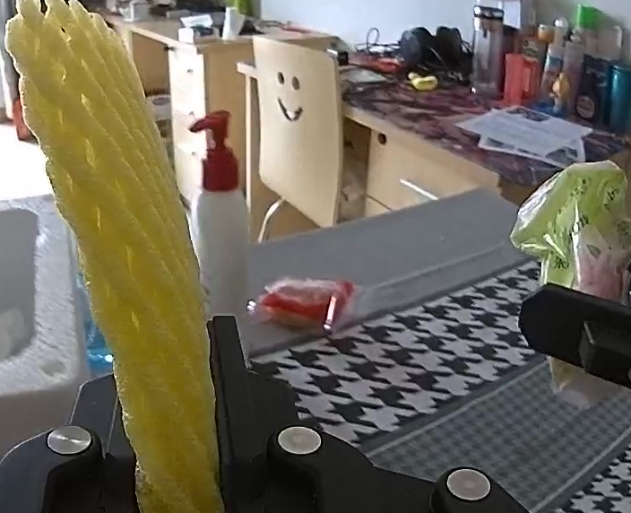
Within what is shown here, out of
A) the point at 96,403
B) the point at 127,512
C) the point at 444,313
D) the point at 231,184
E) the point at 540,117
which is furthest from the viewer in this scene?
the point at 540,117

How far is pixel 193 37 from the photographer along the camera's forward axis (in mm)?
1777

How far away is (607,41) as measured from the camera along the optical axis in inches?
44.25

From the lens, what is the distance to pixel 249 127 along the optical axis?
1.594m

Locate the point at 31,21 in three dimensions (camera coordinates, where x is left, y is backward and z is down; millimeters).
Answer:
(47, -79, -40)

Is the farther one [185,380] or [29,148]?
[29,148]

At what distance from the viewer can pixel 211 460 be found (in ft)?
0.261

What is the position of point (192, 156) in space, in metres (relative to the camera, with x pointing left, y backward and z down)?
(0.473, -2.075, -0.386)

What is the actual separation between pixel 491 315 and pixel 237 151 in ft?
5.218

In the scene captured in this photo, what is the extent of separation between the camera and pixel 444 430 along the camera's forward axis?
391 millimetres

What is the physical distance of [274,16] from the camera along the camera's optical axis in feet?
7.671

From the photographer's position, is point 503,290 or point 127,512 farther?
point 503,290

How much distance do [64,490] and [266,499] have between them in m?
0.029

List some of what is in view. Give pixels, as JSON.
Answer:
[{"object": "upright foam net", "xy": [124, 247]}]

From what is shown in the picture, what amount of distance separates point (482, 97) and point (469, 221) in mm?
678

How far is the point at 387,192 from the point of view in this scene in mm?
1129

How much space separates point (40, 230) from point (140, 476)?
0.242m

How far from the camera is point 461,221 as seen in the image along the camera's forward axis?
68.6 cm
